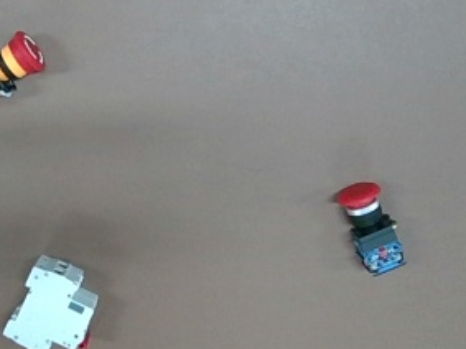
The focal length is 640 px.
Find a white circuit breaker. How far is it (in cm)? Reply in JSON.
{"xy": [58, 308], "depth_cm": 57.0}
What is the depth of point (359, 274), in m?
0.59
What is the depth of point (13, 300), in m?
0.60
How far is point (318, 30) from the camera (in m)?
0.55
